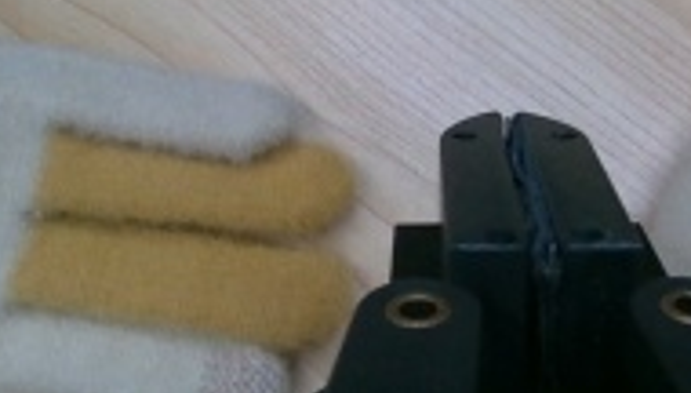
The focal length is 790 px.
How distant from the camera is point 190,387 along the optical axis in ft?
0.55

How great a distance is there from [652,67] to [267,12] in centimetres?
9.6

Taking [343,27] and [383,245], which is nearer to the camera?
[383,245]

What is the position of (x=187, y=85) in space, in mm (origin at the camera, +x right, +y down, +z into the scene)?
(-35, -25, 182)

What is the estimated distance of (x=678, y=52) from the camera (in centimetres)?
18.2

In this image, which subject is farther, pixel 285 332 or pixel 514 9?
pixel 514 9

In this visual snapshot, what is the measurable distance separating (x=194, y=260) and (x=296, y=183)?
0.084 ft

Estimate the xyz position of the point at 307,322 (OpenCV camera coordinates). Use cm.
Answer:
(-0.7, 2.5, 16.5)

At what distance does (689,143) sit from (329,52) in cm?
8.8

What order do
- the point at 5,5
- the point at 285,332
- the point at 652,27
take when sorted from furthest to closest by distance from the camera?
the point at 5,5
the point at 652,27
the point at 285,332

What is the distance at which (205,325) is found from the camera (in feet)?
0.54

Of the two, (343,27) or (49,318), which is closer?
(49,318)

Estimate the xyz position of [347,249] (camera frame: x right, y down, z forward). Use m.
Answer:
(0.001, 0.011, 0.174)

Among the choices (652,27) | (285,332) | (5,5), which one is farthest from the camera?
(5,5)

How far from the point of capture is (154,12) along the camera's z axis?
0.660ft

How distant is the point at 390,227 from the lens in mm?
175

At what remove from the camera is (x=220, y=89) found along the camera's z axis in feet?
0.60

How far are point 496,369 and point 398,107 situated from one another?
0.11 meters

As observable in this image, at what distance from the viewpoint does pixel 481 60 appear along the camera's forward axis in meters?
0.19

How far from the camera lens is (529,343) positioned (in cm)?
7.8

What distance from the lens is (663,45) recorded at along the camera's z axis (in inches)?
7.20

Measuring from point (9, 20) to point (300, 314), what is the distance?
4.29 inches

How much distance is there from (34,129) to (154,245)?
0.04 m
